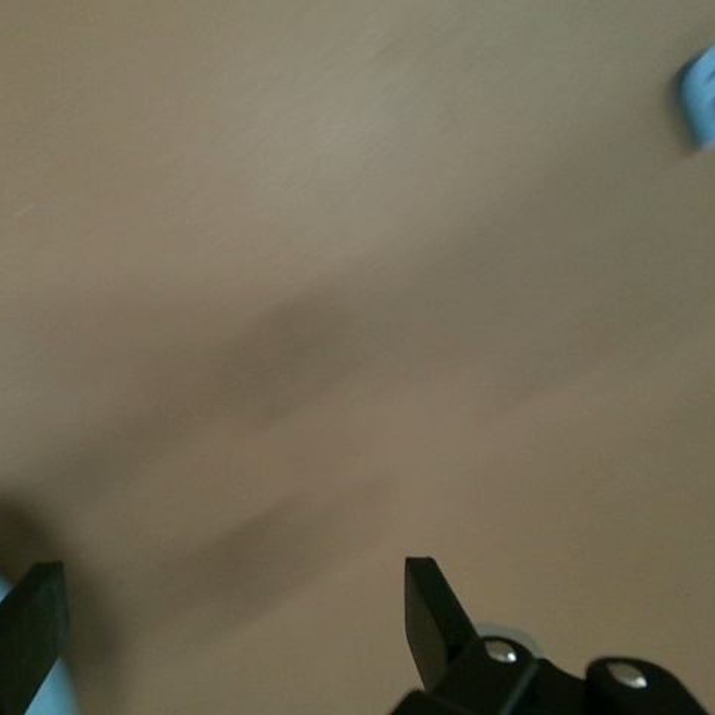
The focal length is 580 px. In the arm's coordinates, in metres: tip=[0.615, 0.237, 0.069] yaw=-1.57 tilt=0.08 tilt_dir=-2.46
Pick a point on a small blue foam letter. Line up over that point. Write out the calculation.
Small blue foam letter: pixel (714, 78)
Spot straight below the gripper: (235, 475)
Error right in the image ≈ 0.185 m
Error up in the image ≈ 0.153 m
Image right, in the arm's axes = (cos(yaw), sin(yaw)) = (cos(-1.57), sin(-1.57)) = (0.001, -1.000)
Image up, in the arm's axes = (-sin(yaw), cos(yaw)) = (1.000, 0.001)
Move = error right * image right + error up * image up = 0.185 * (0.001, -1.000) + 0.153 * (1.000, 0.001) = (0.153, -0.185) m
New position = tip + move = (0.615, 0.237) + (0.153, -0.185) = (0.768, 0.052) m
Distance to move = sqrt(0.153^2 + (-0.185)^2) = 0.240 m
Lined up already (within 0.02 m)? 0.240 >= 0.02, so no
